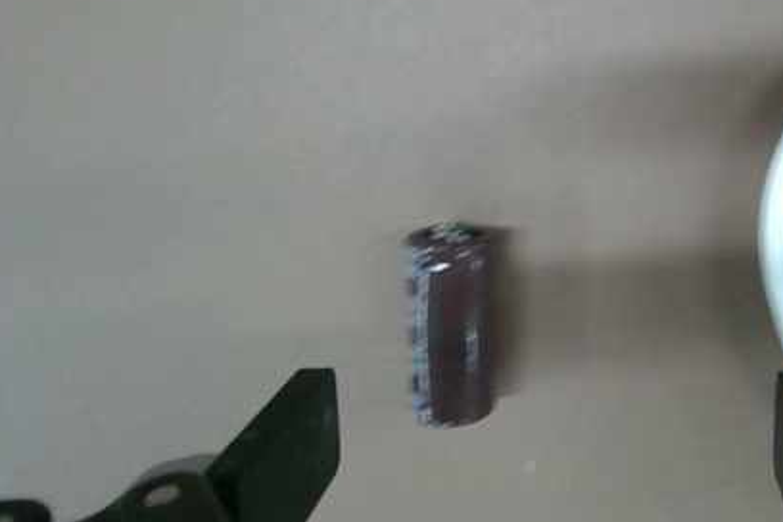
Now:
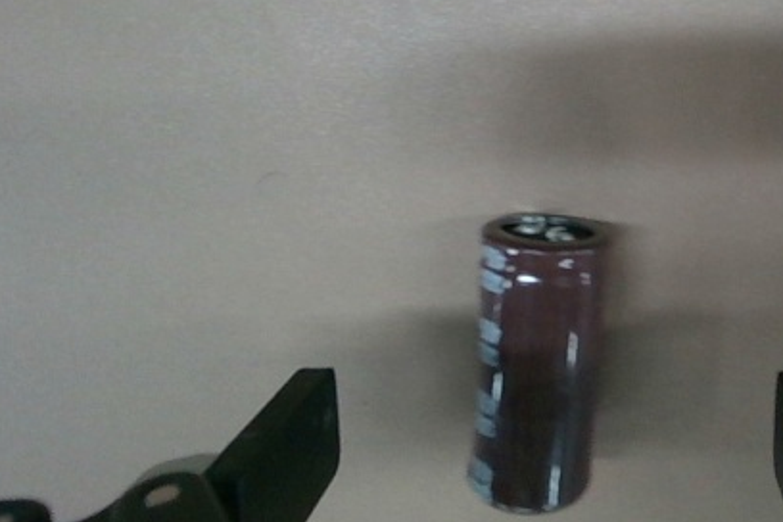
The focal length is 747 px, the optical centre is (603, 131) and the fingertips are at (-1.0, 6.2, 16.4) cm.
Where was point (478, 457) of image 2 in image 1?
[411, 391]
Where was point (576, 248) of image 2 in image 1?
[472, 243]
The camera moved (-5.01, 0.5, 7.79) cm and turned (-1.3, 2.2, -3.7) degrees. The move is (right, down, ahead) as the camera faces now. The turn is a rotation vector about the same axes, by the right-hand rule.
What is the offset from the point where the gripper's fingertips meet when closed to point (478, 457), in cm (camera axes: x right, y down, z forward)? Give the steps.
Same point in image 1: (411, 391)
Lens distortion: small
Without the rotation = (411, 391) rotated by (1.3, -2.2, 3.7) degrees = (366, 361)
Parallax in x = 366 − 478 = -112 px
Pixels from centre = 366 − 603 = -237 px
Depth = (focal length × move right − pixels from centre × move ahead) / parallax = (747 × (-5.01) − (-237) × 7.79) / (-112) = (-3742.47 − (-1846.23)) / (-112) = -1896.24 / (-112) = 16.9 cm
Right of the camera = (x − centre x) × depth / focal length = (478 − 603) × 16.9 / 747 = -2.8 cm
Down from the camera = (y − centre y) × depth / focal length = (457 − 131) × 16.9 / 747 = 7.4 cm
Offset = (right, down, depth) − fingertips = (-2.8, 7.4, 16.9) − (-1.0, 6.2, 16.4) = (-1.8, 1.2, 0.5) cm
Between the fingers? maybe
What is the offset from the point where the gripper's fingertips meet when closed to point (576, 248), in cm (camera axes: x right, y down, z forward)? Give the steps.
Same point in image 1: (472, 243)
Lens distortion: small
Without the rotation = (472, 243) rotated by (1.3, -2.2, 3.7) degrees = (436, 217)
Parallax in x = 436 − 576 = -140 px
Pixels from centre = 436 − 603 = -167 px
Depth = (focal length × move right − pixels from centre × move ahead) / parallax = (747 × (-5.01) − (-167) × 7.79) / (-140) = (-3742.47 − (-1300.93)) / (-140) = -2441.54 / (-140) = 17.4 cm
Right of the camera = (x − centre x) × depth / focal length = (576 − 603) × 17.4 / 747 = -0.6 cm
Down from the camera = (y − centre y) × depth / focal length = (248 − 131) × 17.4 / 747 = 2.7 cm
Offset = (right, down, depth) − fingertips = (-0.6, 2.7, 17.4) − (-1.0, 6.2, 16.4) = (0.4, -3.5, 1.0) cm
Between the fingers? no
